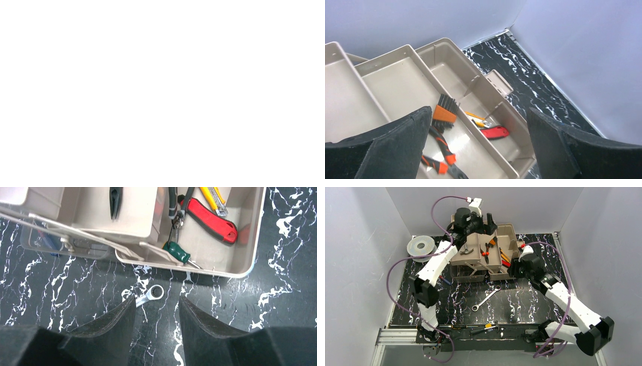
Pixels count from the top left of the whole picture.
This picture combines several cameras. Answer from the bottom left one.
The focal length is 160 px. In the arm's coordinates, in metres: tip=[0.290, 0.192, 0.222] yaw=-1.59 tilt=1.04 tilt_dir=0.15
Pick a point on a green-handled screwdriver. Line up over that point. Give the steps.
Green-handled screwdriver: at (178, 252)
Going straight down, the gripper lands at: (183, 300)
Offset right in the picture ≈ -0.002 m
Offset up in the picture ≈ 0.095 m
Picture right, in the arm's axes = (cos(yaw), sin(yaw)) = (cos(-1.59), sin(-1.59)) = (-0.019, -1.000)
Picture up, in the arm's axes = (-sin(yaw), cos(yaw)) = (1.000, -0.019)
Move = offset right × picture right + offset up × picture up = -0.002 × (-0.019, -1.000) + 0.095 × (1.000, -0.019) = (0.095, 0.000) m
New position = tip + move = (0.290, 0.192) + (0.095, 0.000) = (0.385, 0.192) m
Length of the move = √(0.095² + 0.000²) = 0.095 m
Lined up to begin with (within 0.02 m)? 0.095 ≥ 0.02, so no
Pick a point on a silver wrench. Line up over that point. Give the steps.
Silver wrench: at (149, 295)
Going straight down, the gripper lands at: (183, 300)
Offset right in the picture ≈ -0.071 m
Offset up in the picture ≈ 0.011 m
Picture right, in the arm's axes = (cos(yaw), sin(yaw)) = (cos(-1.59), sin(-1.59)) = (-0.019, -1.000)
Picture up, in the arm's axes = (-sin(yaw), cos(yaw)) = (1.000, -0.019)
Move = offset right × picture right + offset up × picture up = -0.071 × (-0.019, -1.000) + 0.011 × (1.000, -0.019) = (0.012, 0.071) m
New position = tip + move = (0.290, 0.192) + (0.012, 0.071) = (0.302, 0.263) m
Length of the move = √(0.012² + 0.071²) = 0.072 m
Lined up to begin with (within 0.02 m)? 0.072 ≥ 0.02, so no
